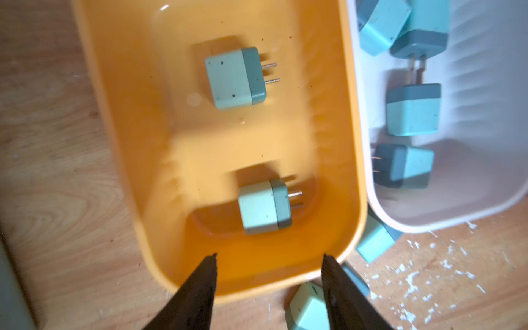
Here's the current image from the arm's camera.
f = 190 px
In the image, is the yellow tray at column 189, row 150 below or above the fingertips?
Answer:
above
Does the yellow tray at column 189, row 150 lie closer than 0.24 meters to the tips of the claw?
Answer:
yes
